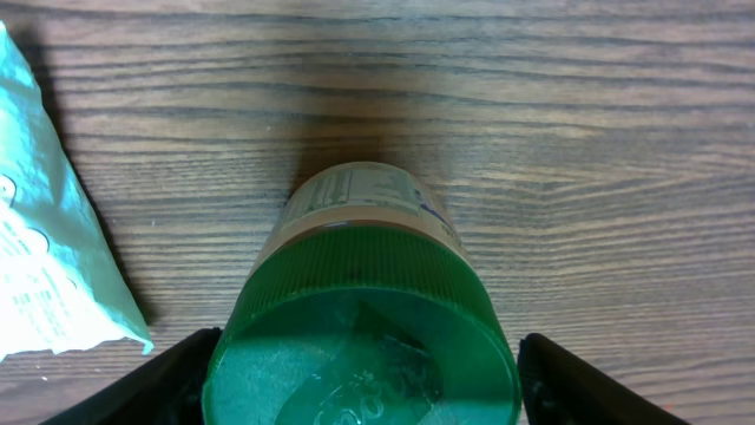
Input: What distance is the green ribbed lid from the camera at? Answer in cm. Round it.
Output: about 7 centimeters
Input: how far should the hand go to the side and up or down to be in front of the green ribbed lid
Answer in cm. Round it.
Output: 0 centimeters to the left, 2 centimeters up
